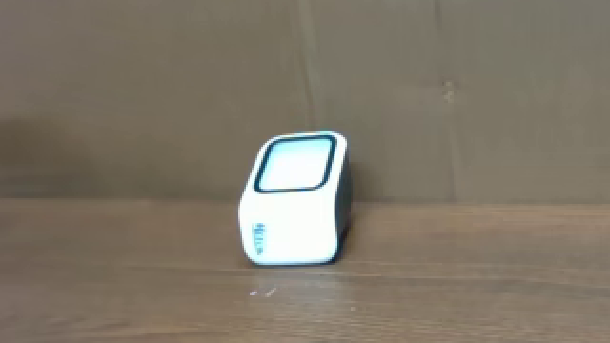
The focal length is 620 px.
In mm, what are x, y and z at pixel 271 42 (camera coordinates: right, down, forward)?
(-32, -133, 671)

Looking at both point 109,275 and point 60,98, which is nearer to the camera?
point 109,275

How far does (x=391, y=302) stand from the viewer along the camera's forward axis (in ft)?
1.562

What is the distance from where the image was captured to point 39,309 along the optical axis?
0.573 metres

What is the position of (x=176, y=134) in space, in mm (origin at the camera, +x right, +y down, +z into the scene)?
(-152, -43, 776)

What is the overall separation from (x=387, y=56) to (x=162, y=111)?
0.297 meters

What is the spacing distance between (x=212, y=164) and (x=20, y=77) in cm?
29.5

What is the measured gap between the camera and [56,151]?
34.76 inches

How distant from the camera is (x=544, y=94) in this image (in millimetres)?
562

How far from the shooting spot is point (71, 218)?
2.626 ft

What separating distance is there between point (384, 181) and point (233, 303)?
233 mm

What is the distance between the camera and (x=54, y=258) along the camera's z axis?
26.78 inches

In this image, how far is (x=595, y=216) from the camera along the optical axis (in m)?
0.549

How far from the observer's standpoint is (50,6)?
0.790m

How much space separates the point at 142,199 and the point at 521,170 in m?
0.494

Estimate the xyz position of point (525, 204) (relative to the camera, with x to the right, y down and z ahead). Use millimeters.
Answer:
(223, 33, 605)

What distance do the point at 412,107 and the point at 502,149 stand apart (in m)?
0.099

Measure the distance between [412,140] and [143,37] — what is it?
13.07 inches

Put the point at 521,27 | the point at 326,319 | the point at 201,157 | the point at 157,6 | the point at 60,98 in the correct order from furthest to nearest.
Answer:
the point at 60,98 > the point at 201,157 > the point at 157,6 > the point at 521,27 > the point at 326,319

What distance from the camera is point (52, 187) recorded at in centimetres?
91.3

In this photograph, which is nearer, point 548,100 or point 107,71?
point 548,100

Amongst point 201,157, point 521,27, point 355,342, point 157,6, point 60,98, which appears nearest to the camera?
point 355,342

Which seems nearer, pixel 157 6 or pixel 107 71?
pixel 157 6
